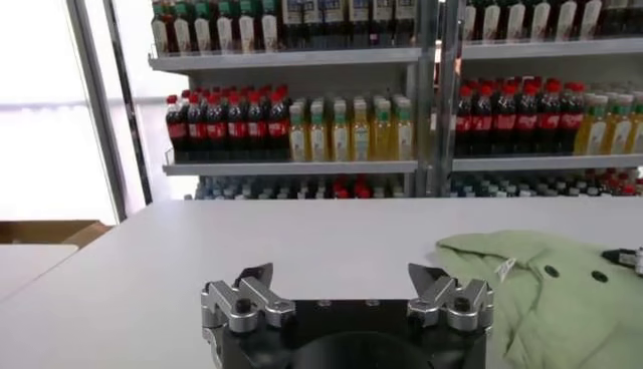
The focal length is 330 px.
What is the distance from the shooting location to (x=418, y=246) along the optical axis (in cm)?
46.5

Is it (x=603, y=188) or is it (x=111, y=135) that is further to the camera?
(x=111, y=135)

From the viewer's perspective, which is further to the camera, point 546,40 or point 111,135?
point 111,135

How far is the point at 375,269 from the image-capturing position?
41.4cm

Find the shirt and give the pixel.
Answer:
(548,295)

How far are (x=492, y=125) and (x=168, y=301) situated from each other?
1.12 metres

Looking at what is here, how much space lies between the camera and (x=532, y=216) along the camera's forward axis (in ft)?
1.80

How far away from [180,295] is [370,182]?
3.468ft

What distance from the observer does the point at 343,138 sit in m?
1.14

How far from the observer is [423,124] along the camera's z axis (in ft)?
3.53

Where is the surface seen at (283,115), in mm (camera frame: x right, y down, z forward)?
(-139, -246, 1133)

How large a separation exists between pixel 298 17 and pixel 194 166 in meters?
0.62

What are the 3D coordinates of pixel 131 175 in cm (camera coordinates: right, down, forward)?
(-116.6, -6.9, 197.5)

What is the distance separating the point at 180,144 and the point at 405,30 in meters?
0.87

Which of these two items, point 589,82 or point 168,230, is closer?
point 168,230

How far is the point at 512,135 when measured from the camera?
112.4cm

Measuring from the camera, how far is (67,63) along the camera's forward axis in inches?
69.83

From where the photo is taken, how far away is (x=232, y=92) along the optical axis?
1180mm
